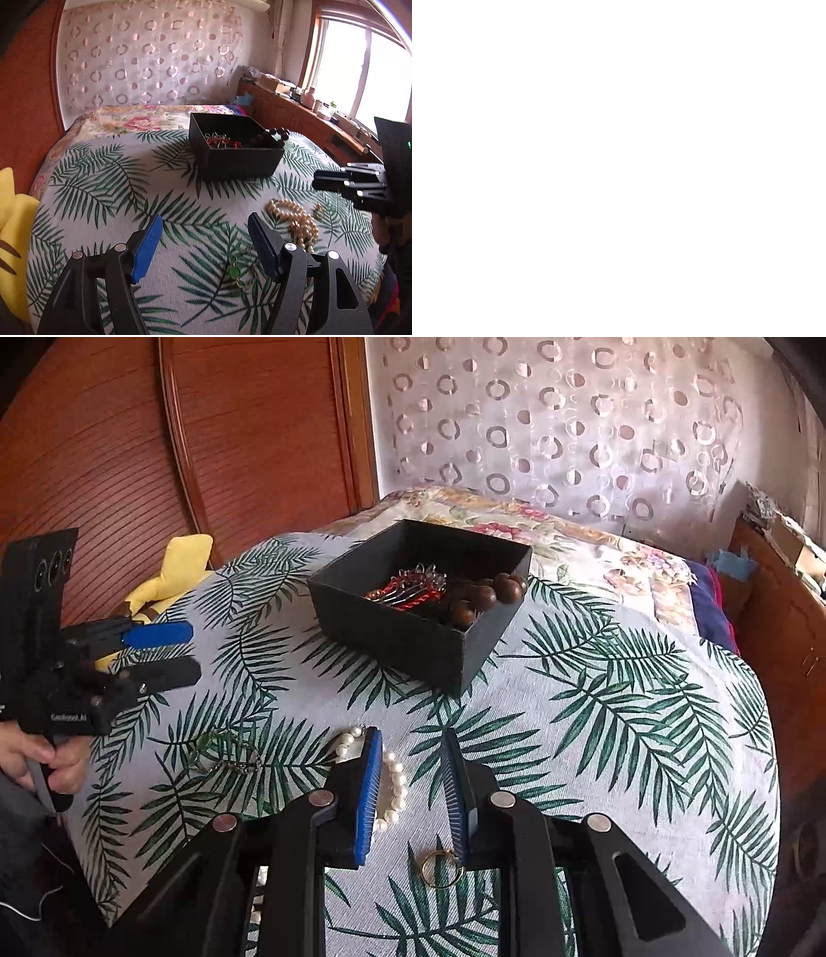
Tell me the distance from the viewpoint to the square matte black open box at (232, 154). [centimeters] 20 centimeters
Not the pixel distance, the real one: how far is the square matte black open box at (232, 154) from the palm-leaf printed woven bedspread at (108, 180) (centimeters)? 18 centimeters
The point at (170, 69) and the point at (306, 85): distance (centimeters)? 172 centimeters
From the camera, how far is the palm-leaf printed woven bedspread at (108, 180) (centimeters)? 20 centimeters
